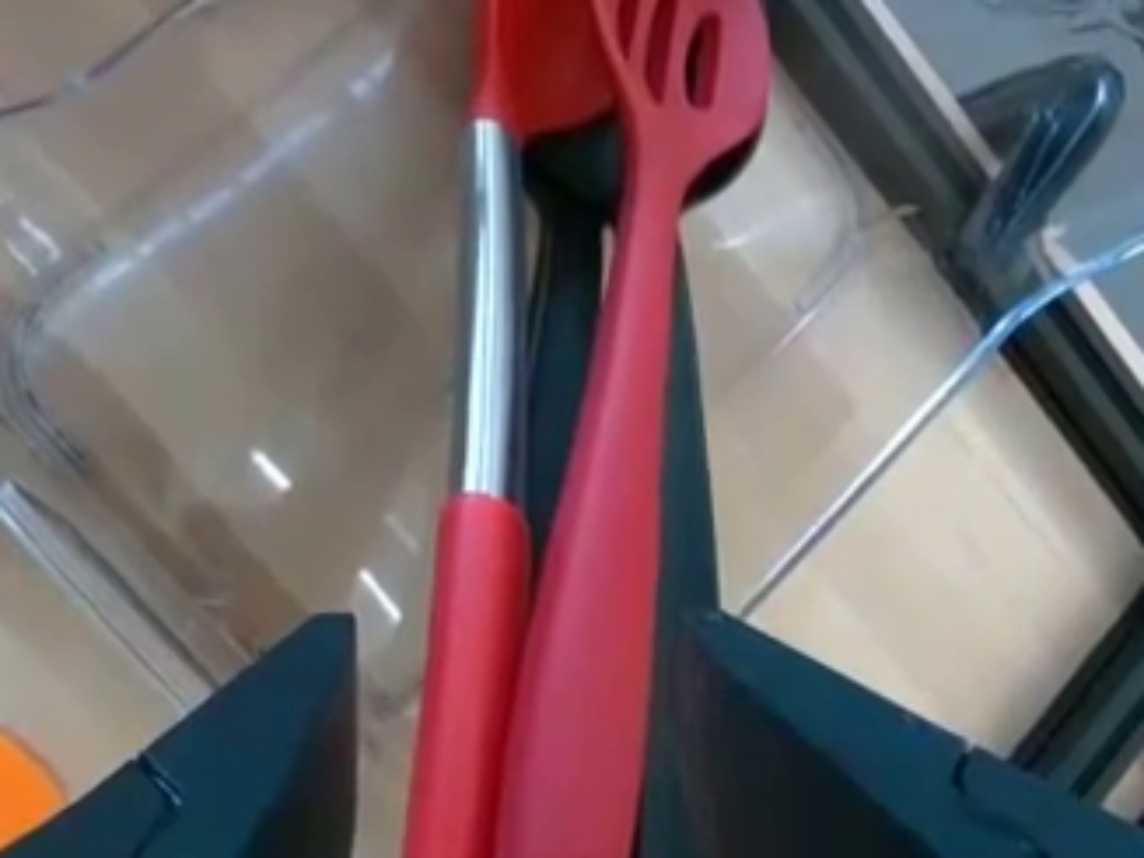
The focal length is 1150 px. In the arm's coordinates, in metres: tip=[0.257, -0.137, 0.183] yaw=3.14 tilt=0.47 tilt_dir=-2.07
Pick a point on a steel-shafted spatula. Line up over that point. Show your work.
Steel-shafted spatula: at (488, 520)
Going straight down, the gripper lands at: (292, 584)
Gap right in the picture ≈ 0.022 m
Gap up in the picture ≈ 0.016 m
Picture right, in the arm's axes = (cos(yaw), sin(yaw)) = (cos(3.14), sin(3.14)) = (-1.000, 0.002)
Picture up, in the arm's axes = (-sin(yaw), cos(yaw)) = (-0.002, -1.000)
Move = gap right × picture right + gap up × picture up = 0.022 × (-1.000, 0.002) + 0.016 × (-0.002, -1.000) = (-0.022, -0.016) m
Target = tip + move = (0.257, -0.137) + (-0.022, -0.016) = (0.235, -0.153) m
Distance to move = √((-0.022)² + (-0.016)²) = 0.027 m
Lined up to begin with (within 0.02 m)? 0.027 ≥ 0.02, so no
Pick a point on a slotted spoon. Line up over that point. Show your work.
Slotted spoon: at (627, 485)
Going straight down, the gripper lands at: (292, 584)
Gap right in the picture ≈ 0.051 m
Gap up in the picture ≈ 0.022 m
Picture right, in the arm's axes = (cos(yaw), sin(yaw)) = (cos(3.14), sin(3.14)) = (-1.000, 0.002)
Picture up, in the arm's axes = (-sin(yaw), cos(yaw)) = (-0.002, -1.000)
Move = gap right × picture right + gap up × picture up = 0.051 × (-1.000, 0.002) + 0.022 × (-0.002, -1.000) = (-0.051, -0.022) m
Target = tip + move = (0.257, -0.137) + (-0.051, -0.022) = (0.206, -0.159) m
Distance to move = √((-0.051)² + (-0.022)²) = 0.056 m
Lined up to begin with (within 0.02 m)? 0.056 ≥ 0.02, so no
